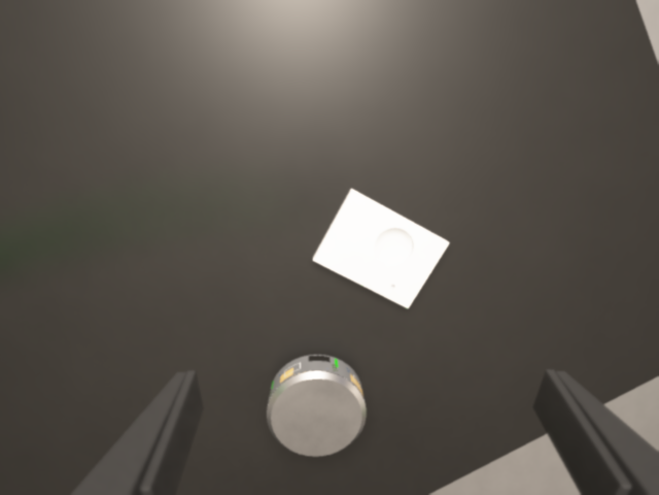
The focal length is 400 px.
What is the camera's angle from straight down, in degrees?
roughly 15 degrees
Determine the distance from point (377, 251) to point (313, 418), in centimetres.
roughly 15 cm
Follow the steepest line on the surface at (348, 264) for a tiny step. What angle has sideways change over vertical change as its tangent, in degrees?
roughly 90 degrees
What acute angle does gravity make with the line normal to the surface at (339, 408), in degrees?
roughly 0 degrees
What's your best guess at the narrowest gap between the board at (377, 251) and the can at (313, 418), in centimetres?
roughly 7 cm
